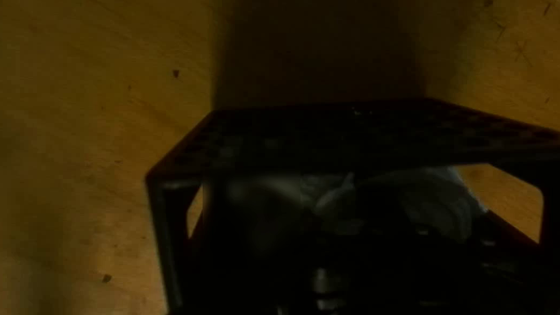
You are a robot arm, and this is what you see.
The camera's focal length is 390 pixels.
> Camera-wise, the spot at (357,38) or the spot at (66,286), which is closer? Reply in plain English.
The spot at (357,38), it seems.
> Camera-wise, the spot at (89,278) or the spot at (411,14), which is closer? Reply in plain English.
The spot at (411,14), it seems.
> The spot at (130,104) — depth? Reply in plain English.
I'd say 23.7 cm.
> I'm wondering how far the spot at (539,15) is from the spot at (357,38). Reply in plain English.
roughly 10.9 cm
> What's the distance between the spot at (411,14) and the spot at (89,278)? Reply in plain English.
Roughly 26.3 cm in a straight line.
